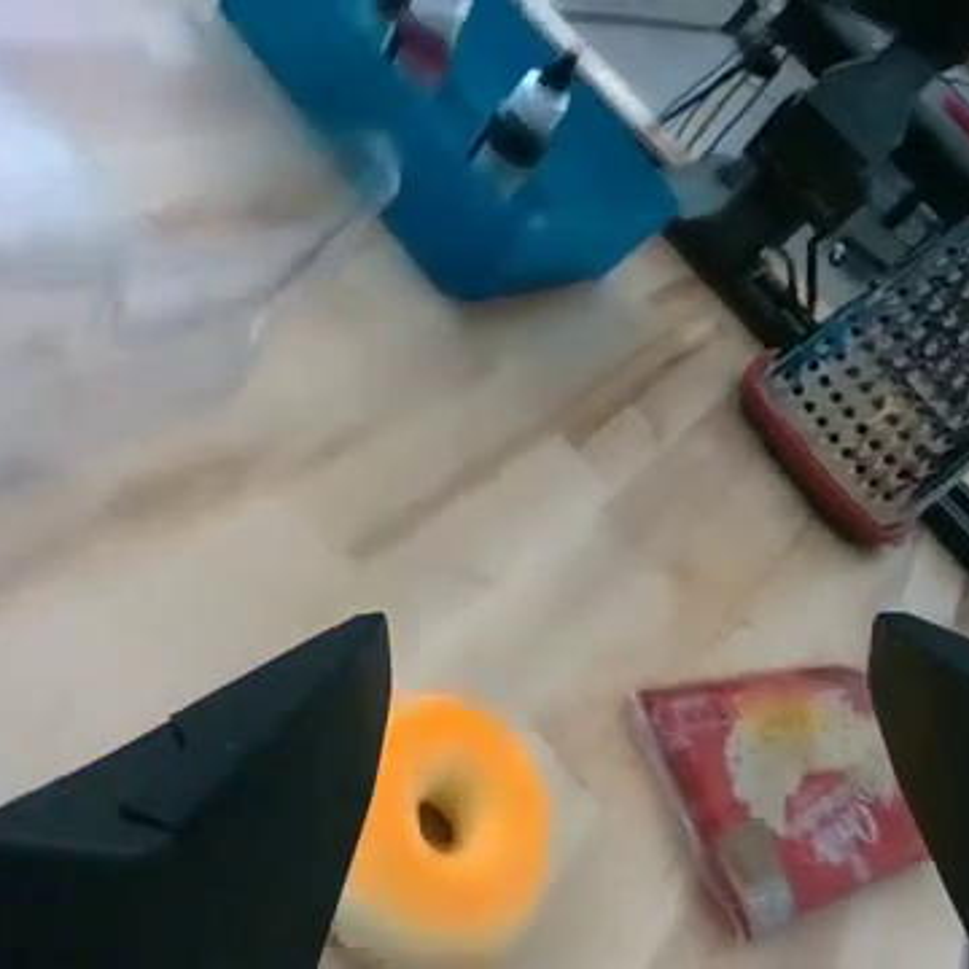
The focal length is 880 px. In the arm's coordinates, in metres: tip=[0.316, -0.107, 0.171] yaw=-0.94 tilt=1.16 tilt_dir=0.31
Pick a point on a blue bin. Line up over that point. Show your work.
Blue bin: pixel (499, 243)
Where the gripper would land: (173, 942)
Gap right in the picture ≈ 0.055 m
Gap up in the picture ≈ 0.311 m
Picture right, in the arm's axes = (cos(yaw), sin(yaw)) = (cos(-0.94), sin(-0.94)) = (0.590, -0.808)
Picture up, in the arm's axes = (-sin(yaw), cos(yaw)) = (0.808, 0.590)
Move = gap right × picture right + gap up × picture up = 0.055 × (0.590, -0.808) + 0.311 × (0.808, 0.590) = (0.284, 0.139) m
New position = tip + move = (0.316, -0.107) + (0.284, 0.139) = (0.600, 0.032) m
Length of the move = √(0.284² + 0.139²) = 0.316 m
Lined up already (within 0.02 m)? 0.316 ≥ 0.02, so no
